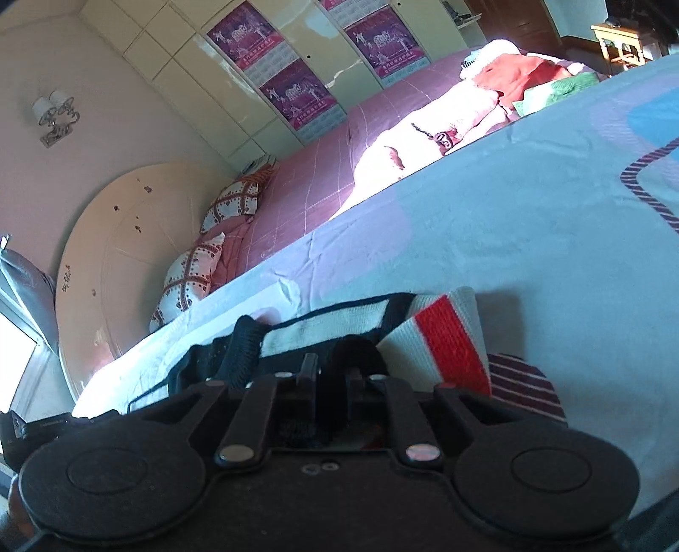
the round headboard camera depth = 1.30m.
